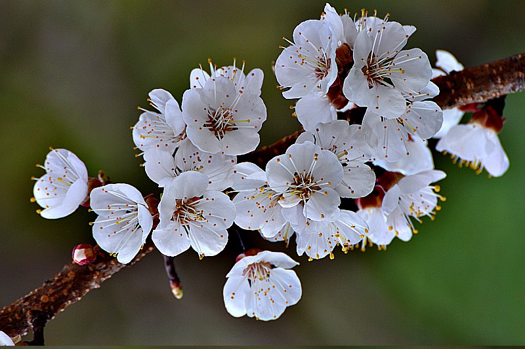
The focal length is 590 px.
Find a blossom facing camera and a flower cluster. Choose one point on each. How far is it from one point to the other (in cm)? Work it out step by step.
Blossom facing camera: pixel (193, 217), depth ≈ 17.2 cm
Flower cluster: pixel (361, 78), depth ≈ 16.7 cm
Offset across the image ≈ 6.3 cm
Depth offset = 17.2 - 16.7 = 0.5 cm
Total distance = √(offset across the image² + depth offset²) = √(6.3² + 0.5²) = 6.3 cm
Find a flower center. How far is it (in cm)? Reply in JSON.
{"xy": [220, 122], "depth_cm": 17.8}
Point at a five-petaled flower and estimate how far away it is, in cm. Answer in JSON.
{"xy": [262, 285], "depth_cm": 19.3}
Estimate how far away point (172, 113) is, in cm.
17.6
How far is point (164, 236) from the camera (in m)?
0.166
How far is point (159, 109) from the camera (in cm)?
18.9
